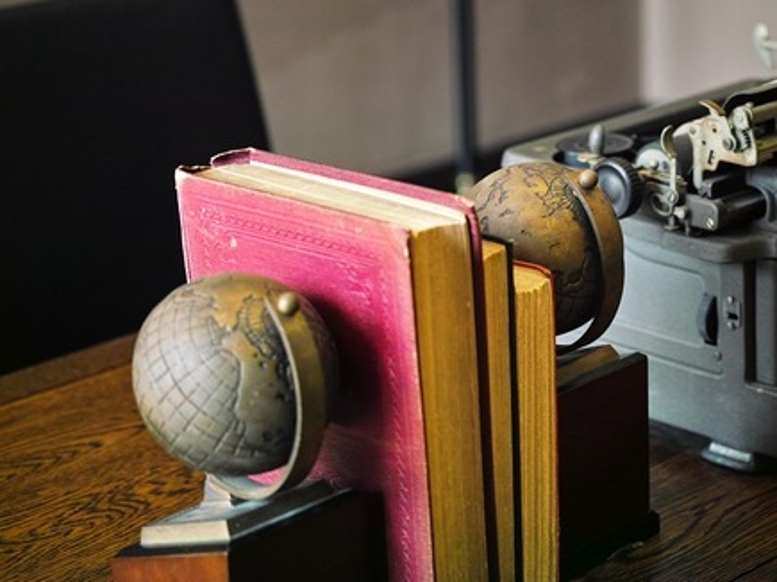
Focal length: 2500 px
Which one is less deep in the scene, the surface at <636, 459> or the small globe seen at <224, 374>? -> the small globe seen at <224, 374>
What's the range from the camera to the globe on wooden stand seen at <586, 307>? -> 119.6 cm
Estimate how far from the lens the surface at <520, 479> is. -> 115.2 cm
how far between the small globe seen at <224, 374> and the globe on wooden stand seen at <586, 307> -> 21.0 cm
